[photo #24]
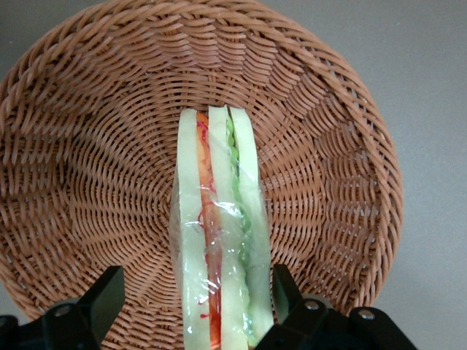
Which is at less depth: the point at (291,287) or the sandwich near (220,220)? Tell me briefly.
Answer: The point at (291,287).
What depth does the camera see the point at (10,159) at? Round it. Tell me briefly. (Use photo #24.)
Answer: It's 20 centimetres away.
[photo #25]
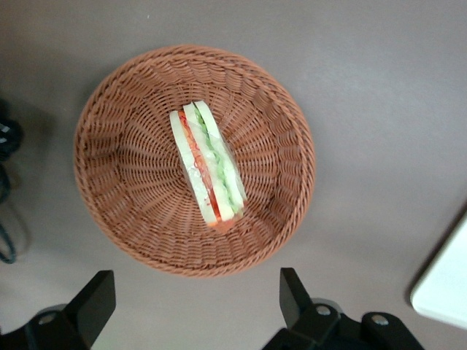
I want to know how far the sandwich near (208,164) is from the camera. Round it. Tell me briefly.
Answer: 30 centimetres or so.
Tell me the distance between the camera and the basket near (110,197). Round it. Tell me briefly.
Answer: It's about 38 centimetres away.
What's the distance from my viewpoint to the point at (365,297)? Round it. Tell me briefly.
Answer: It's about 46 centimetres away.
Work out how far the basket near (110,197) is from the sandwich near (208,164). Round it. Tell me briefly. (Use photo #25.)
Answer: Somewhere around 17 centimetres.
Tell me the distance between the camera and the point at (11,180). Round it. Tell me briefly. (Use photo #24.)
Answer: Around 20 centimetres.
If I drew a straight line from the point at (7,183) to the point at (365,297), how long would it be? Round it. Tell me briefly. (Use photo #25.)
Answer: Approximately 58 centimetres.
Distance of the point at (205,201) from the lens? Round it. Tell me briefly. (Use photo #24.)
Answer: Around 16 centimetres.
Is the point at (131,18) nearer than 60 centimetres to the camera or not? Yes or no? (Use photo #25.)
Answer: yes
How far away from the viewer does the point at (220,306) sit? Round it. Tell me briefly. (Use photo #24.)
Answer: Depth: 13 centimetres.
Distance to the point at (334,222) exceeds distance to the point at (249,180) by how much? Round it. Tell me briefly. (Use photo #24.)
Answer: The gap is 5 centimetres.
